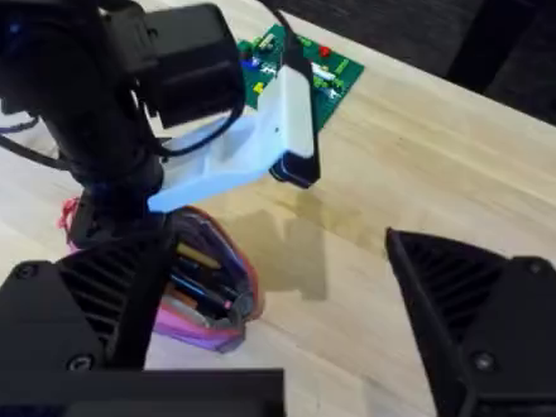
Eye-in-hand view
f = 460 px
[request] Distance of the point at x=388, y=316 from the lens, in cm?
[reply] That's 52.1 centimeters.
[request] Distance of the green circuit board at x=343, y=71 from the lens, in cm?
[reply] That's 67.9 centimeters.
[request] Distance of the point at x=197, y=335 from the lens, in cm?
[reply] That's 44.2 centimeters.
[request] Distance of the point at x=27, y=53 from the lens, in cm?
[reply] That's 23.7 centimeters.
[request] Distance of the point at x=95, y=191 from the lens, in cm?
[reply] That's 32.4 centimeters.
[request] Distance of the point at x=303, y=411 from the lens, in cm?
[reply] That's 47.3 centimeters.
